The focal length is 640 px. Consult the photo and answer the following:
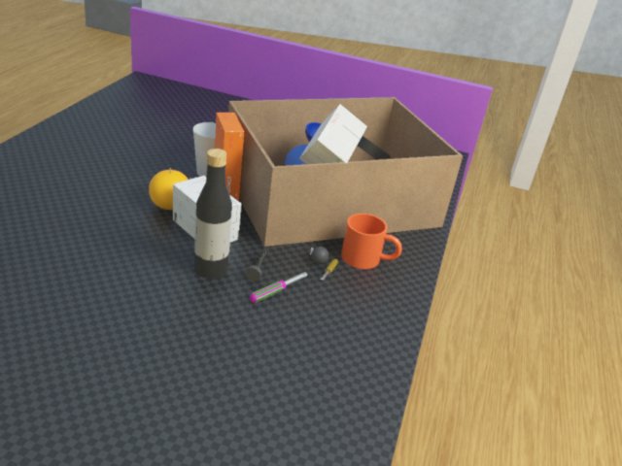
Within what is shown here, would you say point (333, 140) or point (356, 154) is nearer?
point (333, 140)

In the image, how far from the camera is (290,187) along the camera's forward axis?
3.809 feet

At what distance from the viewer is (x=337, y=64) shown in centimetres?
168.6

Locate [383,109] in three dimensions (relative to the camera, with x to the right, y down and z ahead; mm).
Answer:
(171, -292, 1496)

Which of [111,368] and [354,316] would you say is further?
[354,316]

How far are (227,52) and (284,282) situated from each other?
35.48 inches

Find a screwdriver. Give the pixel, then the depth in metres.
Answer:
(274,288), 1.090 metres

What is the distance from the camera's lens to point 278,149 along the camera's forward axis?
145.5 cm

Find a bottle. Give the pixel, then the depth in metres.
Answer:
(213,219), 1.046 metres

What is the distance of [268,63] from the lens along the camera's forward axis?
1.744m

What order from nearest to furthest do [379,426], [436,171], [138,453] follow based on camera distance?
[138,453] → [379,426] → [436,171]

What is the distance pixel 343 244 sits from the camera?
121.0 centimetres

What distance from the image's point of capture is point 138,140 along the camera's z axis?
151.6cm

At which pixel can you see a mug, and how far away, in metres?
(366, 245), 1.167 metres

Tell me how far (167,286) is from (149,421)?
28.6 centimetres

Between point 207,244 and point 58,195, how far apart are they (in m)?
0.397

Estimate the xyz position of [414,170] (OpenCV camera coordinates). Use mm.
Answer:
(203, -123, 1245)

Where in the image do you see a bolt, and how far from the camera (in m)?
(255,269), 1.108 m

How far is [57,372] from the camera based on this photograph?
896 millimetres

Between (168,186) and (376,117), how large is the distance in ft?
1.777

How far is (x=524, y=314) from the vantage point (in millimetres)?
2191
